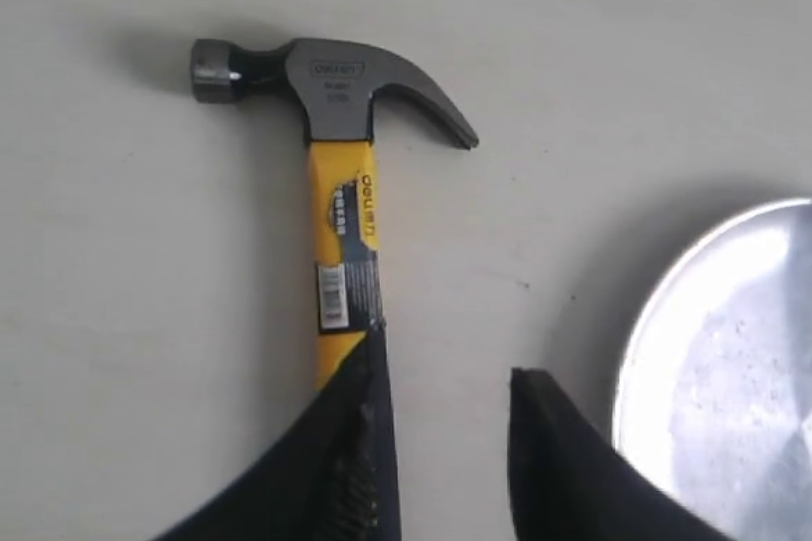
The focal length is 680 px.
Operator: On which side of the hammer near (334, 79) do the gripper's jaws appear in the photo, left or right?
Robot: right
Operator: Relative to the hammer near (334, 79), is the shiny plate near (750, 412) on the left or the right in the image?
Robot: right
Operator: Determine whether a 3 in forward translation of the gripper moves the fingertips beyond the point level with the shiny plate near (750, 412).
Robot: no
